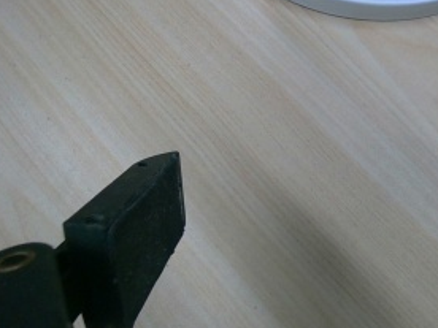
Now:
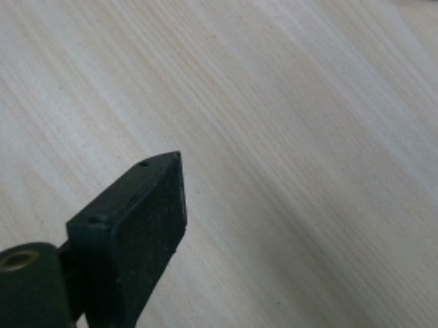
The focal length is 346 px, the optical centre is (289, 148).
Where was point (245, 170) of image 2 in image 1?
[219, 184]
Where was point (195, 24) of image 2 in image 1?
[171, 55]
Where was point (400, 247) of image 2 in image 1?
[368, 249]
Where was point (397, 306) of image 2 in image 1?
[368, 305]
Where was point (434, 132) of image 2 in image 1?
[393, 139]
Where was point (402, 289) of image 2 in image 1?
[372, 288]
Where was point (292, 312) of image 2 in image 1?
[269, 316]
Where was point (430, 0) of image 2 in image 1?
[384, 21]
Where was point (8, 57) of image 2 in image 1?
[1, 94]
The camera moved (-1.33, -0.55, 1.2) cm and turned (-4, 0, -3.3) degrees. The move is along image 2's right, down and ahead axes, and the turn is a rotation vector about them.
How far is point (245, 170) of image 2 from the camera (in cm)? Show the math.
Same point in image 1: (219, 184)
Lens distortion: small
With the camera's turn undone = (219, 184) rotated by (4, 0, 3.3) degrees = (218, 156)
Disparity in x = 218 - 245 = -27 px
Pixels from centre = 218 - 289 = -71 px
Depth = (focal length × move right - pixels from centre × move ahead) / disparity = (346 × (-1.33) - (-71) × 1.2) / (-27) = (-460.18 - (-85.2)) / (-27) = -374.98 / (-27) = 13.9 cm
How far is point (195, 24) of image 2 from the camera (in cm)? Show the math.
Same point in image 1: (171, 55)
Lens distortion: small
With the camera's turn undone = (171, 55) rotated by (4, 0, 3.3) degrees = (175, 22)
Disparity in x = 175 - 195 = -20 px
Pixels from centre = 175 - 289 = -114 px
Depth = (focal length × move right - pixels from centre × move ahead) / disparity = (346 × (-1.33) - (-114) × 1.2) / (-20) = (-460.18 - (-136.8)) / (-20) = -323.38 / (-20) = 16.2 cm
